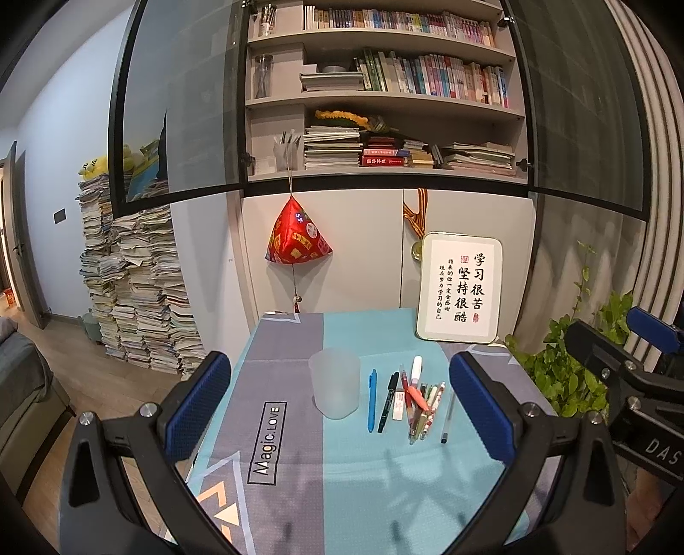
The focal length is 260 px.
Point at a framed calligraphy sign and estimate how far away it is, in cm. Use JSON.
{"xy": [460, 288], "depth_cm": 53.9}
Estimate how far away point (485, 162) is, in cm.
83.0
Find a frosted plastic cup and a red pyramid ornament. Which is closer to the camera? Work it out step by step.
Frosted plastic cup: at (334, 382), depth ≈ 34.4 cm
Red pyramid ornament: at (297, 239), depth ≈ 68.7 cm
Depths: 34.4 < 68.7
Answer: frosted plastic cup
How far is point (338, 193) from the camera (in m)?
0.768
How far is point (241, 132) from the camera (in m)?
0.700
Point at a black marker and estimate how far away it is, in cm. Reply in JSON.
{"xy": [388, 401], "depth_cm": 39.1}
